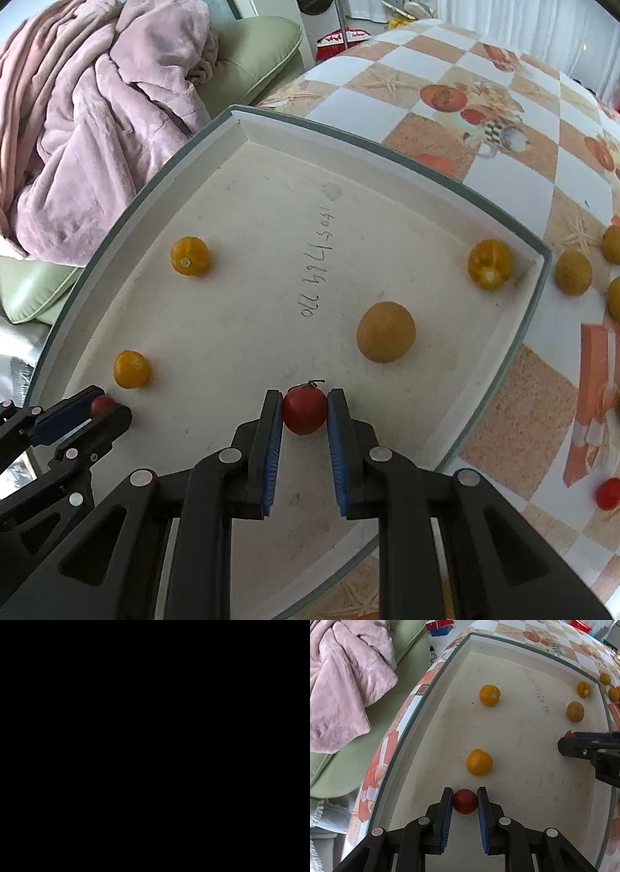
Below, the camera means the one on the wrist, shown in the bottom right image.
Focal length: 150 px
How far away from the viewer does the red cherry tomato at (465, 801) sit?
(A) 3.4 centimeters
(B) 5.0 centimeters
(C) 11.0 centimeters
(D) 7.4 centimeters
C

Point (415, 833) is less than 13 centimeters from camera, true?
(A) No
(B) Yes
B

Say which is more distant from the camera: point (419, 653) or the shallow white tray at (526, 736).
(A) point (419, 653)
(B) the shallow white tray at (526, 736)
A

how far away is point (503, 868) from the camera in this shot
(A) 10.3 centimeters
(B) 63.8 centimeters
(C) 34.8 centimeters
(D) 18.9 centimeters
A

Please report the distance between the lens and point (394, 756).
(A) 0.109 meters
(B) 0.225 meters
A

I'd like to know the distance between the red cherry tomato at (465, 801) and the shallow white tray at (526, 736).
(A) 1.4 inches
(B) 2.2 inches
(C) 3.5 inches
C

